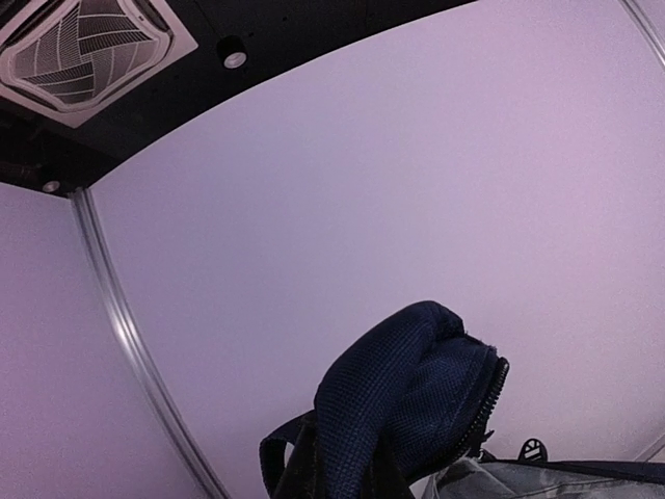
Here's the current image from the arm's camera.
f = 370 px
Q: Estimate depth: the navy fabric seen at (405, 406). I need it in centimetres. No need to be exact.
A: 9 centimetres
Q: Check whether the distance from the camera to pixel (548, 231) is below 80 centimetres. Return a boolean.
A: true
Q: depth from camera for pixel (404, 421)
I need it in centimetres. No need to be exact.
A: 9 centimetres
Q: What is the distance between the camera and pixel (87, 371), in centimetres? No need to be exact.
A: 43 centimetres
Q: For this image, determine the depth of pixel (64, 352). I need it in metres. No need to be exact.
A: 0.40 metres
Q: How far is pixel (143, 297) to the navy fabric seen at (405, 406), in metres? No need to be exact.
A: 0.58 metres
